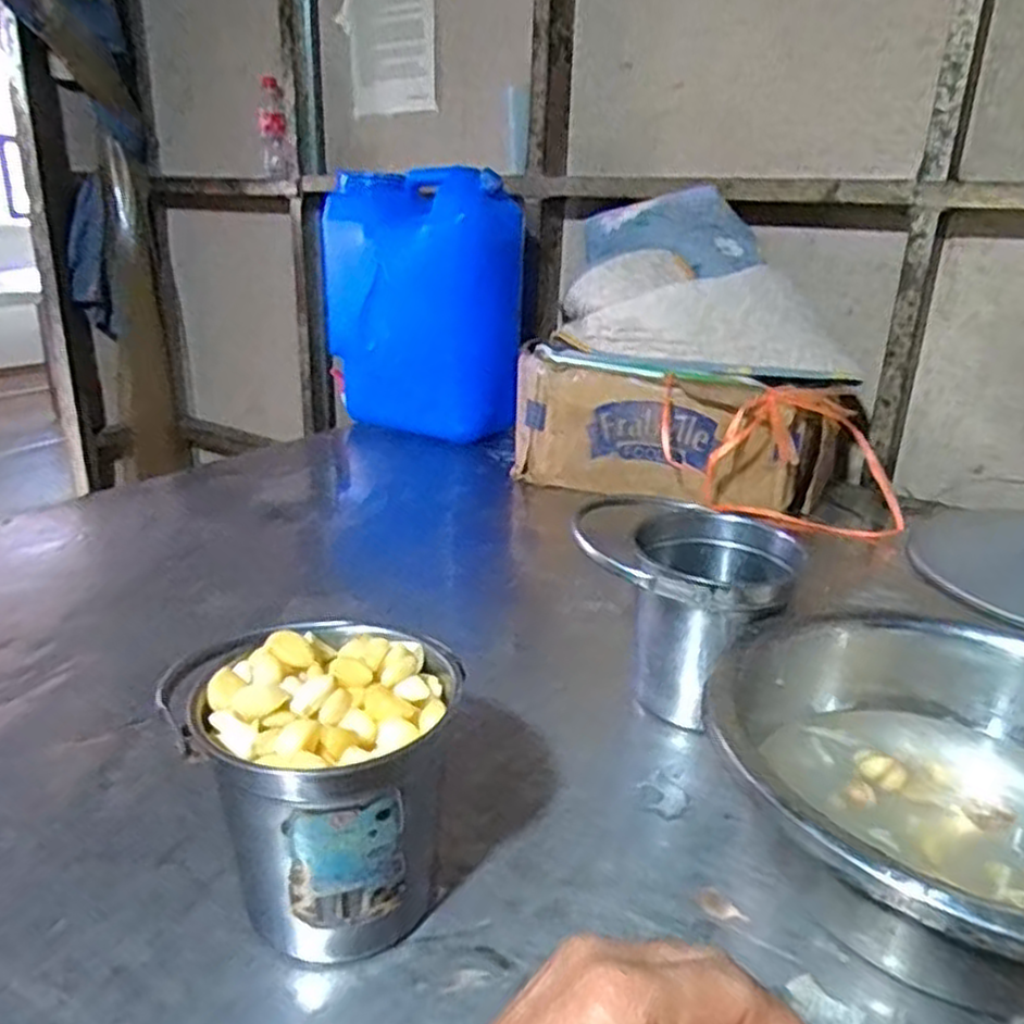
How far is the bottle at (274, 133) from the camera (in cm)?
170.2
